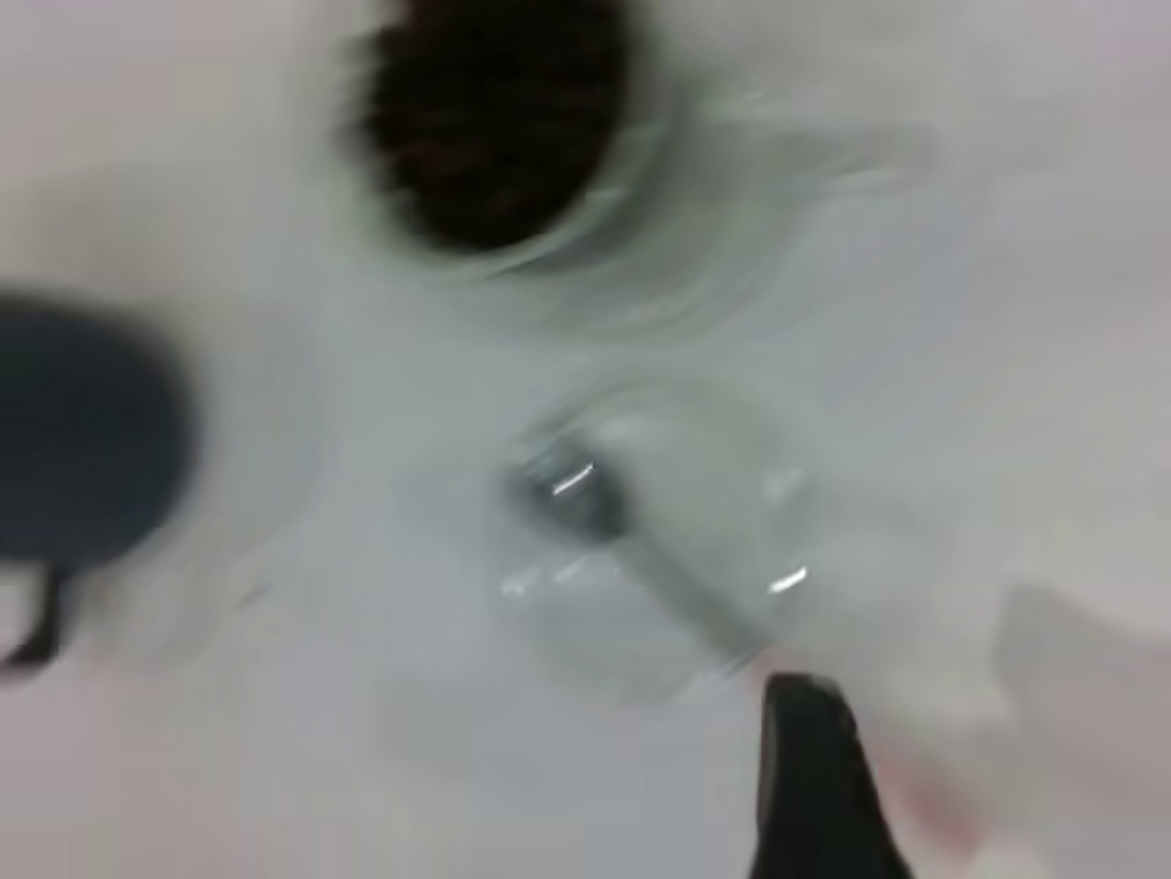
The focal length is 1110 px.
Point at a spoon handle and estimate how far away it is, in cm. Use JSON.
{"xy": [718, 621], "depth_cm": 28.3}
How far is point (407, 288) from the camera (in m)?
0.325
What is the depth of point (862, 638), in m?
0.267
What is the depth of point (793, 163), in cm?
27.5
